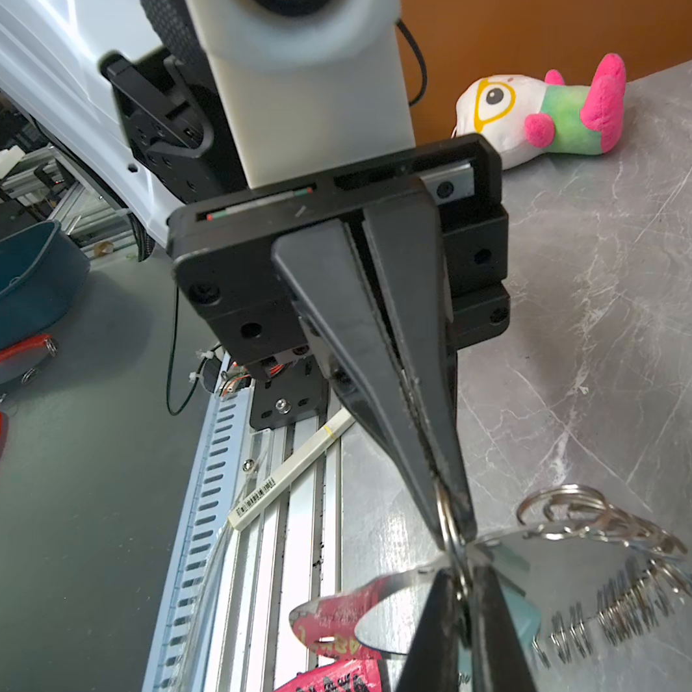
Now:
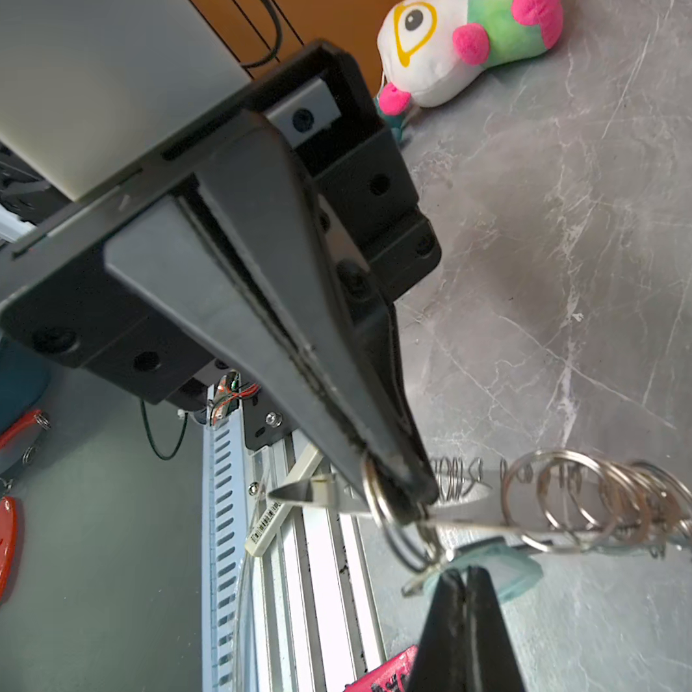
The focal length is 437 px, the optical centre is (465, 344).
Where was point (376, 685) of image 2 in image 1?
[328, 679]
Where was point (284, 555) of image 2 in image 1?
[262, 535]
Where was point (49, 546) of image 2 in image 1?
[26, 468]
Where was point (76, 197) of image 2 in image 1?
[253, 187]
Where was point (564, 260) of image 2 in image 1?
[581, 336]
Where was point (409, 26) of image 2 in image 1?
[490, 100]
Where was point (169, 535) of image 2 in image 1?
[153, 488]
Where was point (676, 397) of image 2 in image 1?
[657, 484]
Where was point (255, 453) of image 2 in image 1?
[256, 432]
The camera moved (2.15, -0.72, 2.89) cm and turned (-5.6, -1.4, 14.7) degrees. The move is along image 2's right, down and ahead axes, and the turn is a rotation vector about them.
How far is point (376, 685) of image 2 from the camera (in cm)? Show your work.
Match in image 1: (328, 679)
Lens distortion: small, but non-square pixels can throw off triangulation
Depth by eye ≈ 23.8 cm
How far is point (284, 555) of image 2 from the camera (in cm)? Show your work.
Match in image 1: (262, 535)
Lens distortion: small, but non-square pixels can throw off triangulation
Depth by eye ≈ 31.4 cm
